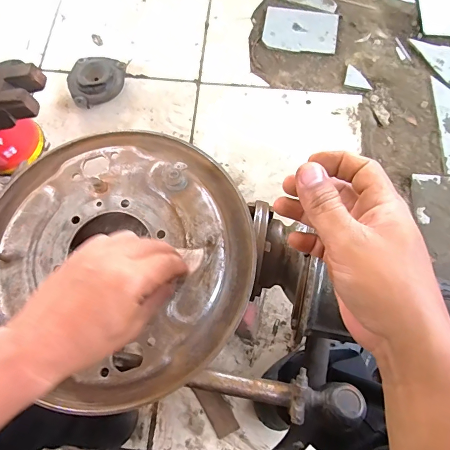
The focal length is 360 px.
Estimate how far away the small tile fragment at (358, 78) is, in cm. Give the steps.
Endpoints: (343, 82), (372, 88)
Actual size ≈ 7.3 cm
Size in pixels = √((372 − 343)² + (88 − 82)²) = 30 px
Distance = focal length × actual size ÷ size in pixels = 360 × 7.3 ÷ 30 = 87.6 cm
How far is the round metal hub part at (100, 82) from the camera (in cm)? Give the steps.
Endpoints: (67, 81), (124, 81)
Actual size ≈ 13.9 cm
Size in pixels = 124 − 67 = 57 px
Distance = focal length × actual size ÷ size in pixels = 360 × 13.9 ÷ 57 = 87.8 cm
